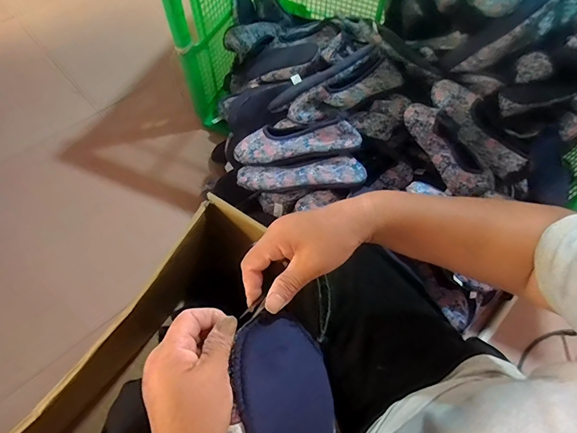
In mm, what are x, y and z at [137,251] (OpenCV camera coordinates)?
(-418, 97, 1077)

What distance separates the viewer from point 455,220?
13.81 inches

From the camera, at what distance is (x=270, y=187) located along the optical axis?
0.770m

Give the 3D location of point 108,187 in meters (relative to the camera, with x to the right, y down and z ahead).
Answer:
(-0.511, -0.083, 1.107)

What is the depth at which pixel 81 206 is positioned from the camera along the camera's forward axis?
1.089 metres

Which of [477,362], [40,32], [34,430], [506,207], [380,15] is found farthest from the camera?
[40,32]

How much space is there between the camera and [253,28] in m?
1.066

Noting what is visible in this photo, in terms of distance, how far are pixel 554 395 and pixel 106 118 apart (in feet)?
4.225

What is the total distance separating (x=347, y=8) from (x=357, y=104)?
2.207ft

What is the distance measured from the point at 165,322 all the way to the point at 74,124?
2.312ft

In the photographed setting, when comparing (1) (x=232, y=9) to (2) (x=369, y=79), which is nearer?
(2) (x=369, y=79)

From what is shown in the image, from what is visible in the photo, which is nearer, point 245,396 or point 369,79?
point 245,396

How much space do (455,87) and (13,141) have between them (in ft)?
4.049

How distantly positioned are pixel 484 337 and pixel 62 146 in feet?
4.161

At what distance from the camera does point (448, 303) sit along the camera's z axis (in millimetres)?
779

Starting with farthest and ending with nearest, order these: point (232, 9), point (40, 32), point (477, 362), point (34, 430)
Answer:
point (40, 32)
point (232, 9)
point (34, 430)
point (477, 362)

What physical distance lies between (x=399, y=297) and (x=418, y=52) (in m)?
0.641

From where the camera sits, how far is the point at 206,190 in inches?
41.33

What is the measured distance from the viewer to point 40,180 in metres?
1.117

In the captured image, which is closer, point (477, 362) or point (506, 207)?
point (506, 207)

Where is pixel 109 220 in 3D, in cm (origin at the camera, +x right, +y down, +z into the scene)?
(-50.0, 1.2, 109.0)

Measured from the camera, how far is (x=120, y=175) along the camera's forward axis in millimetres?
1123

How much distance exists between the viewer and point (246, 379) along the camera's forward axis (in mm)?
320
